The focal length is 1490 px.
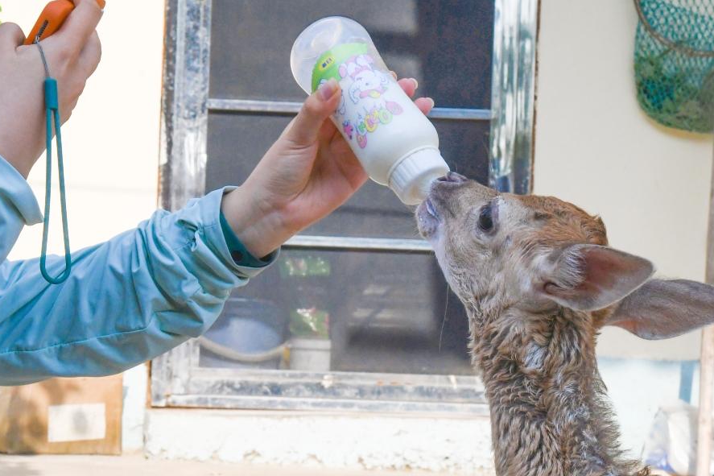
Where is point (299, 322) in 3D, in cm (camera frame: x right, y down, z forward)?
(-25, 37, 649)

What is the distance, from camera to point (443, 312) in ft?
21.5

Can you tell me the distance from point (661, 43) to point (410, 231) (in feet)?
4.49

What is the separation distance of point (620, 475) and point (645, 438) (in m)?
3.73

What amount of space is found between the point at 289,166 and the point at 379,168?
0.18m

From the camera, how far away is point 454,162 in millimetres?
6494

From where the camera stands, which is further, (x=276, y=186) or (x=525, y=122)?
(x=525, y=122)

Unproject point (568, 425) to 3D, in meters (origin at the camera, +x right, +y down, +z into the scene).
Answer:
(0.42, 0.38, 3.02)

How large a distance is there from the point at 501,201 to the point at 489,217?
5cm

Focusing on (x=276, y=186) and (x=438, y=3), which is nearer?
(x=276, y=186)

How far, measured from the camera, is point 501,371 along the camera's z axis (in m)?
3.13

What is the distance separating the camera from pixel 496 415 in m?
3.14

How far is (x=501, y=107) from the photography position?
6456mm

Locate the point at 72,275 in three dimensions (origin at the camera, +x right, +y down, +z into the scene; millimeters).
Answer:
(-513, 68, 2659)

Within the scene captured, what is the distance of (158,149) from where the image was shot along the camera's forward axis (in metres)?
6.31

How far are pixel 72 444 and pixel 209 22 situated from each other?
1866 millimetres

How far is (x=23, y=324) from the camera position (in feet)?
8.56

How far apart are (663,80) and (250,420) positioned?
2327mm

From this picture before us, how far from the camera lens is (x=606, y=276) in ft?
9.47

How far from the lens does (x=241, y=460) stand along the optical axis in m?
6.29
